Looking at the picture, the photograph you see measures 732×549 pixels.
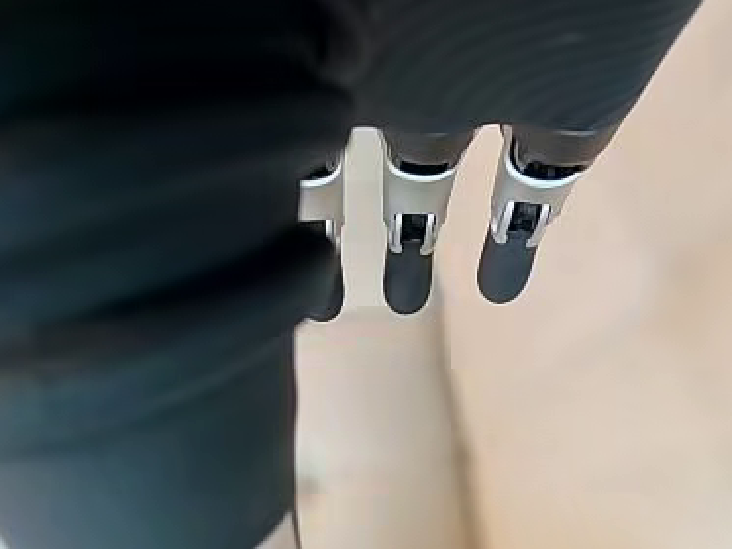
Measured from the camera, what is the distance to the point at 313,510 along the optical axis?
0.593m

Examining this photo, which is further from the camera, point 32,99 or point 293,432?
point 293,432

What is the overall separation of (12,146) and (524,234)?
13.5 centimetres

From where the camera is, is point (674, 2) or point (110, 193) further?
point (674, 2)

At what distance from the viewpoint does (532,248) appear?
0.168 metres

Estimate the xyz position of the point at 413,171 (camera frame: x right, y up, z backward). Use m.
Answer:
(0.012, 0.024, -0.148)

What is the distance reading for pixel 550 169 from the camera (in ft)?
0.445

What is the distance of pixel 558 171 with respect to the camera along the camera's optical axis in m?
0.136

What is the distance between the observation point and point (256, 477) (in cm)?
6.4

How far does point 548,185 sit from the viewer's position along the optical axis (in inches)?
5.50

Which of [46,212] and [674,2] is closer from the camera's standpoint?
[46,212]

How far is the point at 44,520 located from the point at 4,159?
1.40 inches

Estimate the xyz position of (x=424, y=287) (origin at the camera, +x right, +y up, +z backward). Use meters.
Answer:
(0.019, -0.005, -0.194)

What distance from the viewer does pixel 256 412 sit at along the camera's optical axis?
6.2 centimetres

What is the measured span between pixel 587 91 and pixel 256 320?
0.057 meters

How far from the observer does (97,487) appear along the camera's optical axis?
0.182 feet

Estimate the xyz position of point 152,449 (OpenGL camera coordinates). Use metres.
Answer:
(-0.021, -0.017, -0.056)

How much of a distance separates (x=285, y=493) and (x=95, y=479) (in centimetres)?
2.3

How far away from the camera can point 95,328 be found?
0.051 meters
